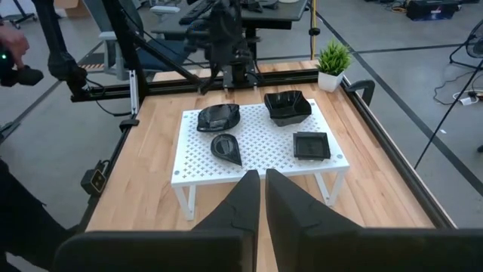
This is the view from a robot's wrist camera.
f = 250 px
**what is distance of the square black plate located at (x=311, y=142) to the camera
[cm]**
45.9 cm

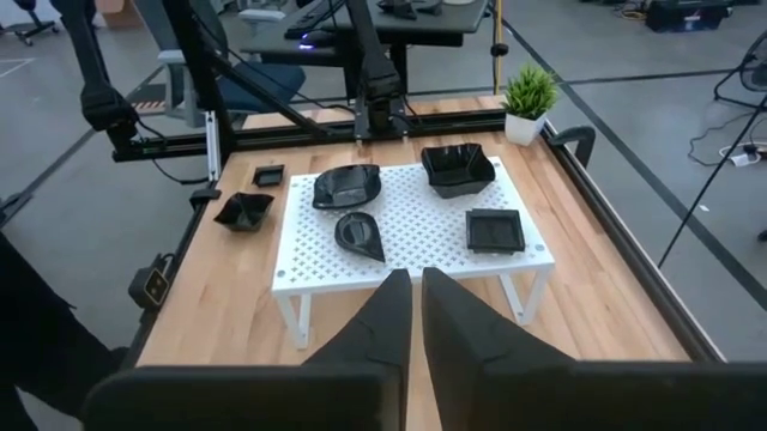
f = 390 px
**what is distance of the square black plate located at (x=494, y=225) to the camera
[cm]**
45.9 cm

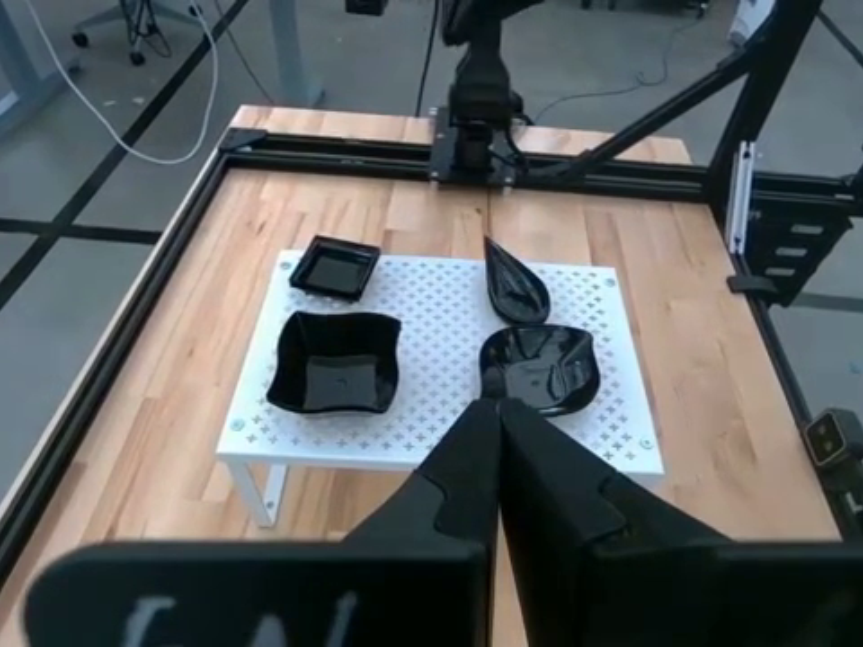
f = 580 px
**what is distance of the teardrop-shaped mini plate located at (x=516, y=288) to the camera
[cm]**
50.0 cm

